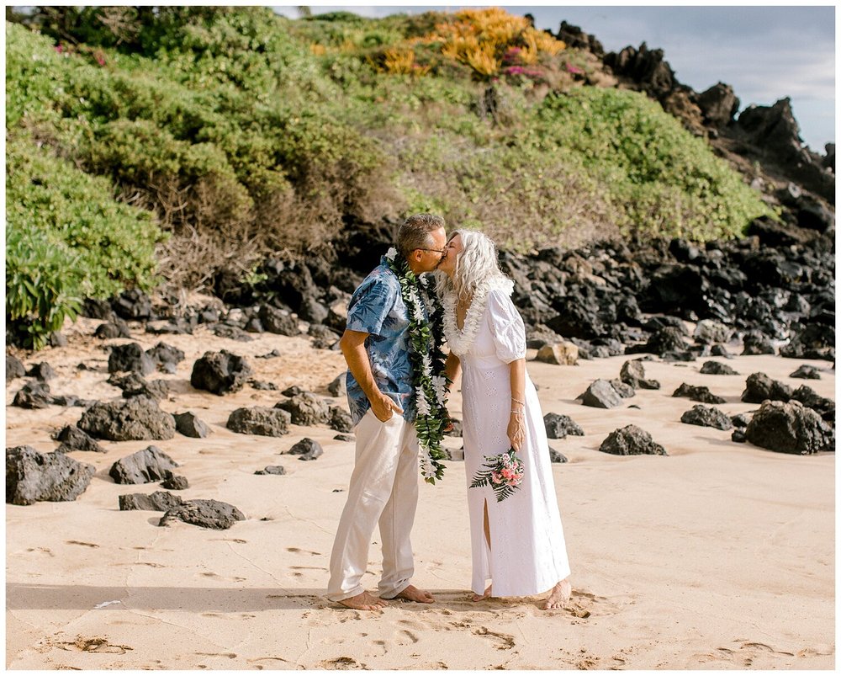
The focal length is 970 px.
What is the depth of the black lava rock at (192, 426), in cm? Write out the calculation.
Opposite edges: (175, 413), (204, 438)
Physical size ≈ 32.6 cm
Apparent size = sqrt((204 - 175)^2 + (438 - 413)^2) = 38 px
Depth = focal length * physical size / apparent size = 970 * 32.6 / 38 = 832.2 cm
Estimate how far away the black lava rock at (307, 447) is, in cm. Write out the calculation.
Opposite edges: (287, 452), (323, 452)
Physical size ≈ 28.3 cm
Apparent size = 323 - 287 = 36 px
Depth = focal length * physical size / apparent size = 970 * 28.3 / 36 = 762.5 cm
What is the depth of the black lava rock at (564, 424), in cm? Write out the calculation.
Opposite edges: (545, 430), (583, 430)
Physical size ≈ 33.1 cm
Apparent size = 583 - 545 = 38 px
Depth = focal length * physical size / apparent size = 970 * 33.1 / 38 = 844.9 cm
